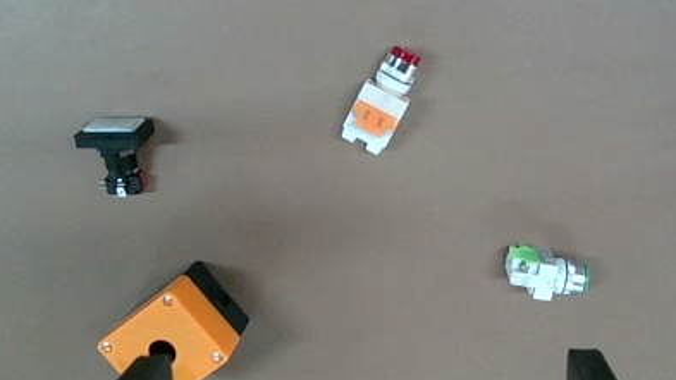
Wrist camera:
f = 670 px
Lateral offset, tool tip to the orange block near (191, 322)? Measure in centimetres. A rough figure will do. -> left 16 centimetres
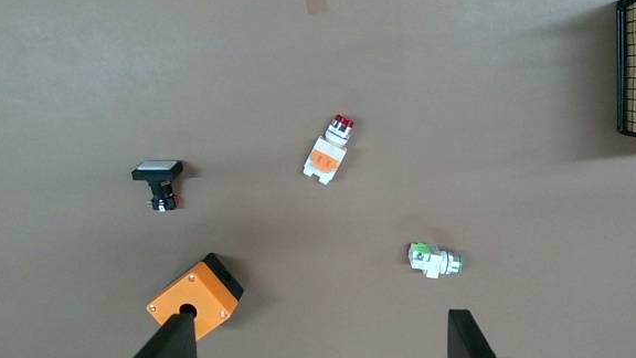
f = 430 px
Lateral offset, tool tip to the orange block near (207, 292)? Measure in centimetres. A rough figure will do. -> left 16 centimetres
